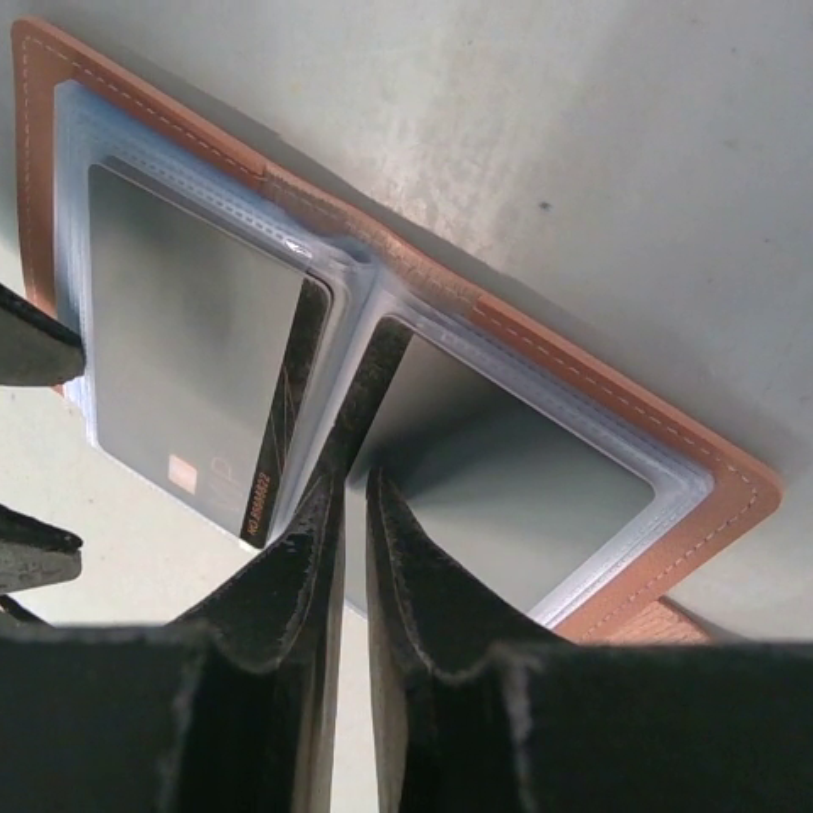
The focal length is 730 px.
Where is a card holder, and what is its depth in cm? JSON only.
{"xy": [293, 346], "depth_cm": 13.9}
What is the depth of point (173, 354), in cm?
15.7
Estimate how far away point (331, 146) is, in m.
0.122
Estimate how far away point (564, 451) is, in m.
0.124
